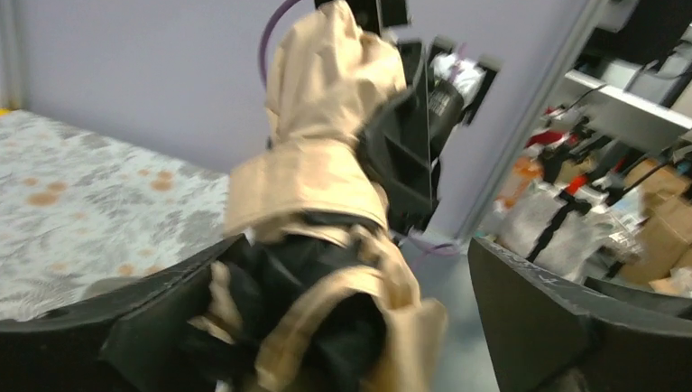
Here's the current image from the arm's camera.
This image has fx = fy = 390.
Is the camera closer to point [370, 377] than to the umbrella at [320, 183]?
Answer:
yes
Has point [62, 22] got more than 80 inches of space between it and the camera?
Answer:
no
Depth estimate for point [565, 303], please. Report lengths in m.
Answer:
0.081 meters
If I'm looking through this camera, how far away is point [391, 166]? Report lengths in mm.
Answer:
163 millimeters
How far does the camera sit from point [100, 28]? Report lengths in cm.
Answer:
77.4 centimeters
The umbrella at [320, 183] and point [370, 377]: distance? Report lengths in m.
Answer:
0.056 meters
